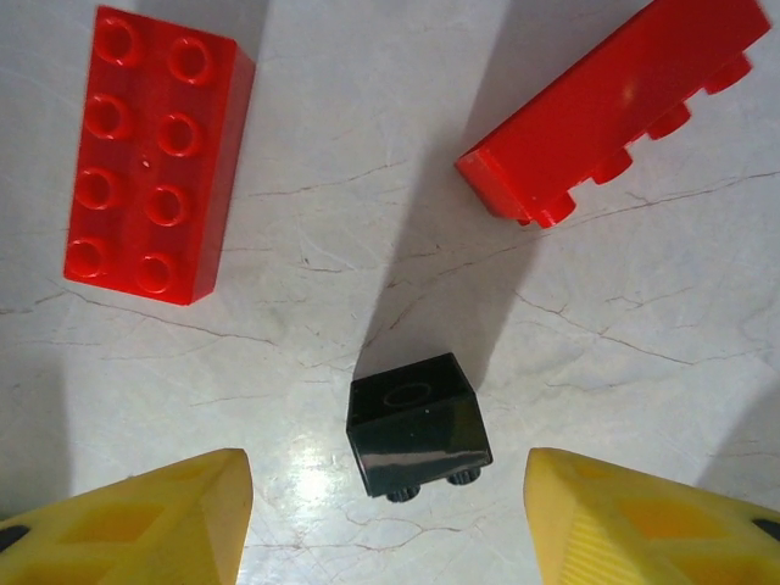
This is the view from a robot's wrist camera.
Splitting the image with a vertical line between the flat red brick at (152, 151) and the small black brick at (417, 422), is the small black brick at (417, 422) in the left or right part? right
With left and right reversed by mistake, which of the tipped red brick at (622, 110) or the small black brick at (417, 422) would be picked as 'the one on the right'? the small black brick
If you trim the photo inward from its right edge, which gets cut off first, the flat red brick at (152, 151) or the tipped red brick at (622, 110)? the tipped red brick
